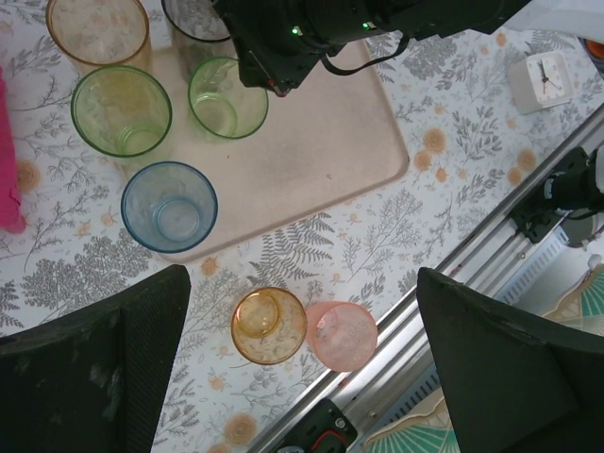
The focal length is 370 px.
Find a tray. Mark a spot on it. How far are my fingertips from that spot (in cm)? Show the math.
Where the fingertips would meet: at (301, 274), depth ≈ 14.9 cm
Tray: at (327, 145), depth ≈ 52.5 cm
Ahead = object depth − fingertip depth = 52.5 − 14.9 = 37.6 cm
Right of the fingertips ≈ 4.1 cm
Down from the fingertips ≈ -13.4 cm
Total distance = √(ahead² + right² + down²) = √(37.6² + 4.1² + (-13.4)²) = 40.1 cm
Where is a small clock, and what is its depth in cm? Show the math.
Position in the image: (540, 79)
Edges: (512, 89), (568, 73)
Span in the image = √((568 − 512)² + (89 − 73)²) = 58 px
Physical span ≈ 10.0 cm
Distance = focal length × physical span ÷ span in the image = 370 × 10.0 ÷ 58 = 63.8 cm
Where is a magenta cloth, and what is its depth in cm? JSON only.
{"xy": [13, 200], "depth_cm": 38.9}
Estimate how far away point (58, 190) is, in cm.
43.4
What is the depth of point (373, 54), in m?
0.559
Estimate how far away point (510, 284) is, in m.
0.594
